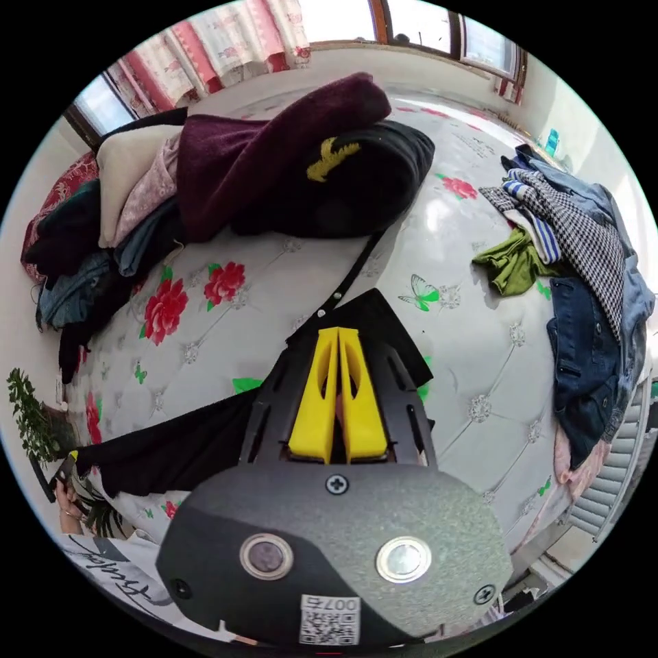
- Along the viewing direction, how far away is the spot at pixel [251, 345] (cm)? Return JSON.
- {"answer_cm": 23.1}
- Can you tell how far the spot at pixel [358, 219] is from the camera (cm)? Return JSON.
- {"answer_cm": 20.8}
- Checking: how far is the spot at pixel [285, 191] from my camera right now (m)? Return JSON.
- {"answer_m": 0.191}
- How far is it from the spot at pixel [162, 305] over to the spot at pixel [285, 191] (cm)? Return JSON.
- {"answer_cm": 30.2}
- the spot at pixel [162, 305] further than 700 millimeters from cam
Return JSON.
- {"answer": false}
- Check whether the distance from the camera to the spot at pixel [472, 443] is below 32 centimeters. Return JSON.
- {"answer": true}
